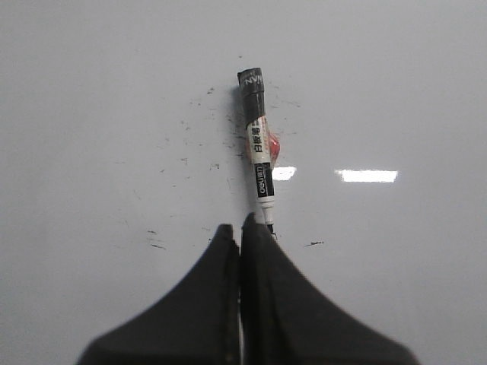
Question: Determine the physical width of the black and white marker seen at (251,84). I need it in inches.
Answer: About 0.6 inches

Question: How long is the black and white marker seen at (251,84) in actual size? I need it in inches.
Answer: About 5.2 inches

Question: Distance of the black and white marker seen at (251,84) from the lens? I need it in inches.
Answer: About 11.8 inches

